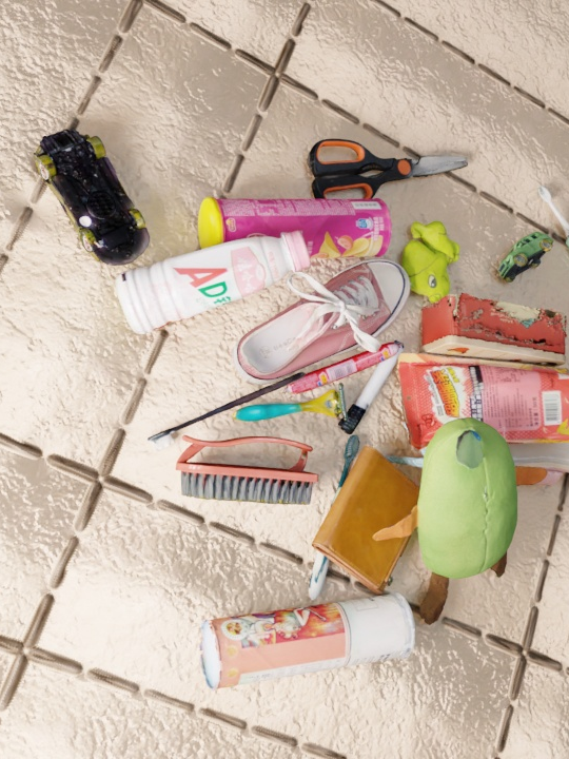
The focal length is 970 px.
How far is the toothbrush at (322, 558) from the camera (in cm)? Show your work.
Edge pixels: (355, 434), (312, 600)
Physical size across the view ≈ 19.0 cm
Apparent size = sqrt((355 - 312)^2 + (600 - 434)^2) = 171 px
Distance from the camera = focal length * physical size / apparent size = 970 * 19.0 / 171 = 107.8 cm
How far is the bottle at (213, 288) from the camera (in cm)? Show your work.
Edge pixels: (120, 307), (305, 245)
Physical size across the view ≈ 20.2 cm
Apparent size = sqrt((305 - 120)^2 + (307 - 245)^2) = 195 px
Distance from the camera = focal length * physical size / apparent size = 970 * 20.2 / 195 = 100.5 cm
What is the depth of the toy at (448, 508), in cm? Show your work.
Edge pixels: (511, 452), (418, 608)
Physical size across the view ≈ 19.9 cm
Apparent size = sqrt((511 - 418)^2 + (608 - 452)^2) = 182 px
Distance from the camera = focal length * physical size / apparent size = 970 * 19.9 / 182 = 106.1 cm
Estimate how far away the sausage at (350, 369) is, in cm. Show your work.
Edge pixels: (289, 390), (402, 346)
Physical size across the view ≈ 13.8 cm
Apparent size = sqrt((402 - 289)^2 + (390 - 346)^2) = 121 px
Distance from the camera = focal length * physical size / apparent size = 970 * 13.8 / 121 = 110.6 cm
